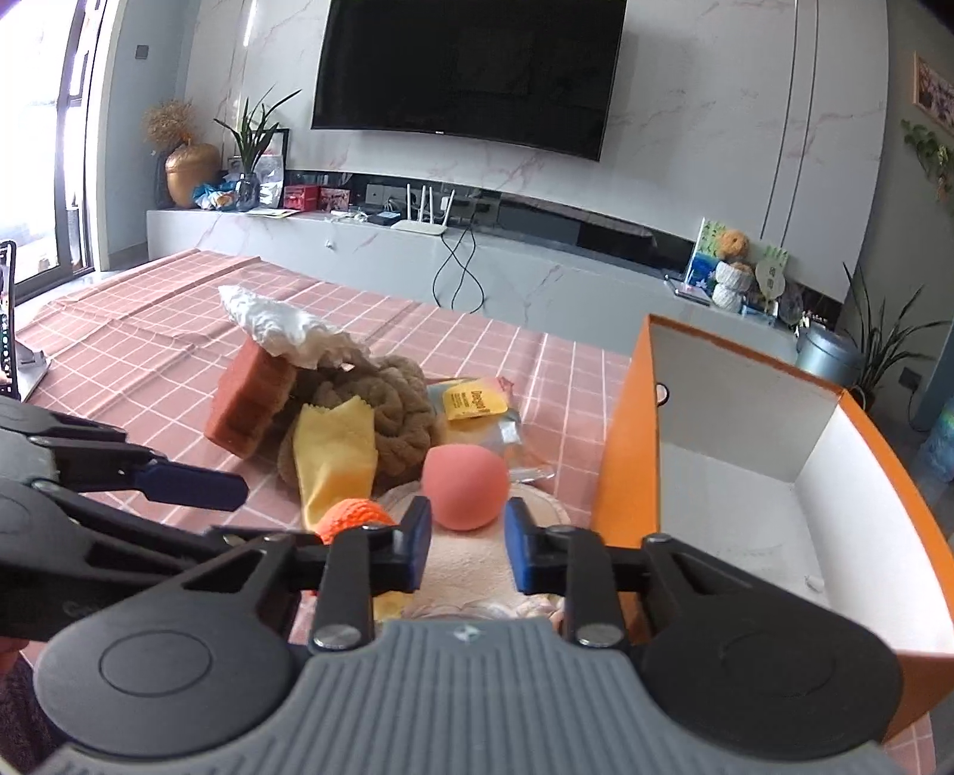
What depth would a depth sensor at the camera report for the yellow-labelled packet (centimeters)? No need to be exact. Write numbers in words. Thirty-four centimetres
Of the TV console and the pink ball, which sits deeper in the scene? The TV console
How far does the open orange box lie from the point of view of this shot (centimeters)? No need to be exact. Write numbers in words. Thirty-six centimetres
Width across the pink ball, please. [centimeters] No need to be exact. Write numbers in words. Five centimetres
